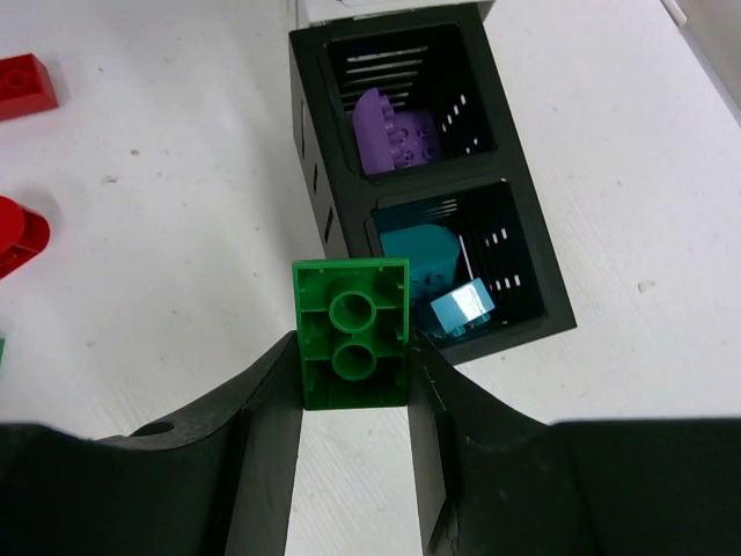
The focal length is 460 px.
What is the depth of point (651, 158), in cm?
41.1
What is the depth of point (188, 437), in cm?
6.8
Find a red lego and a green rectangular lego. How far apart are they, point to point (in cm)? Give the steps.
Red lego: pixel (27, 89), depth ≈ 31.7 cm
Green rectangular lego: pixel (351, 300), depth ≈ 13.9 cm
Offset across the image ≈ 27.4 cm
Depth offset = 31.7 - 13.9 = 17.8 cm
Distance = √(offset across the image² + depth offset²) = √(27.4² + 17.8²) = 32.7 cm
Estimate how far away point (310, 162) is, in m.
0.287
